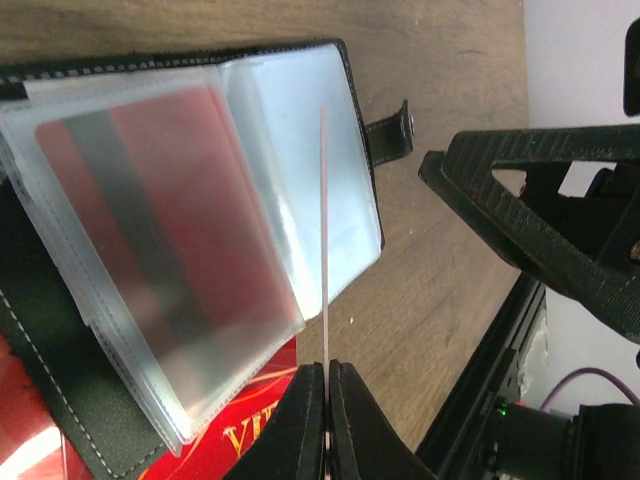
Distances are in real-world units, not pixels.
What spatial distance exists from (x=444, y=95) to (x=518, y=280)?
29.8 centimetres

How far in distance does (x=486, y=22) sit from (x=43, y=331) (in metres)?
0.403

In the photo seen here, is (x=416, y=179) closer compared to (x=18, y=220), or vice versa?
(x=18, y=220)

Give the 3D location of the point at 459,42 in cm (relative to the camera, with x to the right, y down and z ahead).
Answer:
(10.5, -15.5, 30.0)

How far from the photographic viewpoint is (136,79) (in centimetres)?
10.2

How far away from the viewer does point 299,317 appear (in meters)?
0.148

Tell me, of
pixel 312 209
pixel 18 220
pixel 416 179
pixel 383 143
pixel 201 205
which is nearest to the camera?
pixel 18 220

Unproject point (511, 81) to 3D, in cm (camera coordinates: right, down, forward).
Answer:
(20.3, -17.6, 42.1)

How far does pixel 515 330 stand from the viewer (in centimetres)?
45.8

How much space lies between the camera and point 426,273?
26.5cm

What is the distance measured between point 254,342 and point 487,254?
0.302 m

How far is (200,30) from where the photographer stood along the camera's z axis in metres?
0.125

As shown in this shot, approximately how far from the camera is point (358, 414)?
6.6 centimetres

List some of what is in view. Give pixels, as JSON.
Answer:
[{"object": "held card", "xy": [322, 230]}]

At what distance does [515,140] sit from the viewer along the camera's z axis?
0.124m

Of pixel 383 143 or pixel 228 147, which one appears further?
pixel 383 143

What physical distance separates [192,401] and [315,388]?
0.172 feet

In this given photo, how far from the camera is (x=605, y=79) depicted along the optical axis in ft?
1.555
